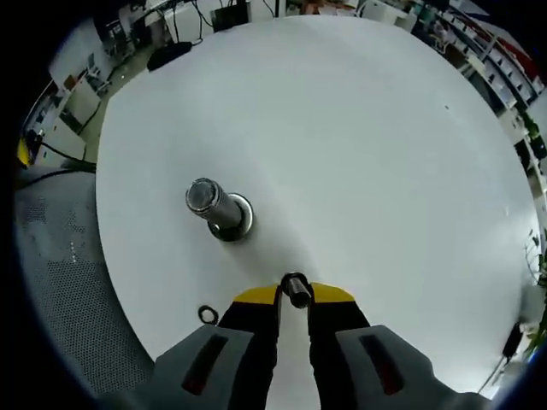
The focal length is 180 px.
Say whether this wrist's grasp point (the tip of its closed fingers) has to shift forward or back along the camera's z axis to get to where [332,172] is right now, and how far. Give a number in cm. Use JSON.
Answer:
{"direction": "forward", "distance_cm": 3.0}

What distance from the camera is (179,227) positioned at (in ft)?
0.46

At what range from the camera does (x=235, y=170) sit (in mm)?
156

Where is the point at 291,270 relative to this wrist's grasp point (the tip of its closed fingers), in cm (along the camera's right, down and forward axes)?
(-0.9, -0.5, 0.5)

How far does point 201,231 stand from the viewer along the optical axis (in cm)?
13.9

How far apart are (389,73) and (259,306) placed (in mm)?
375

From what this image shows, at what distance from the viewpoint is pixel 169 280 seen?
4.94 inches

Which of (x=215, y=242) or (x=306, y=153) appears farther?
(x=306, y=153)

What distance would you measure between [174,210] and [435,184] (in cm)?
27.9

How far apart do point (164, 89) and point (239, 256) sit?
0.29 m

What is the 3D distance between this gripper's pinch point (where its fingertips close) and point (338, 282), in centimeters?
3.0

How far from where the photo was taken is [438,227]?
0.478 feet

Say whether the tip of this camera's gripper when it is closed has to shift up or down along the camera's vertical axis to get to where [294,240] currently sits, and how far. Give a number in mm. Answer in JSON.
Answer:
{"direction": "up", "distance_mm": 28}

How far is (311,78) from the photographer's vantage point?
198mm

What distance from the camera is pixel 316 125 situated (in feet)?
0.57

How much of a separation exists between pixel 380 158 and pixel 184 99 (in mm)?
255

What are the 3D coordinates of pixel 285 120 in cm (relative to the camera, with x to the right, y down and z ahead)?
(-0.3, -8.8, 17.3)

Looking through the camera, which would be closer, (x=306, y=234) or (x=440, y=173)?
(x=306, y=234)

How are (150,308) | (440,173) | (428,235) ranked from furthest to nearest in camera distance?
(440,173)
(428,235)
(150,308)

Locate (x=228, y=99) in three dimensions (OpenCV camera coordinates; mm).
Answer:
(-71, -127, 183)

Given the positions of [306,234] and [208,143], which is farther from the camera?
[208,143]

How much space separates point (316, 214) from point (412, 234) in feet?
0.32

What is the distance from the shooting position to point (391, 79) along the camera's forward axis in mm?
214

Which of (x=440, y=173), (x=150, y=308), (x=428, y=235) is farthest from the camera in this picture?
(x=440, y=173)

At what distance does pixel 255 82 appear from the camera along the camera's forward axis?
0.631 ft

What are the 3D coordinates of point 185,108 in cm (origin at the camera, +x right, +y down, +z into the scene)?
(-13.2, -12.5, 18.0)

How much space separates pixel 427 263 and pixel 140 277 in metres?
0.29
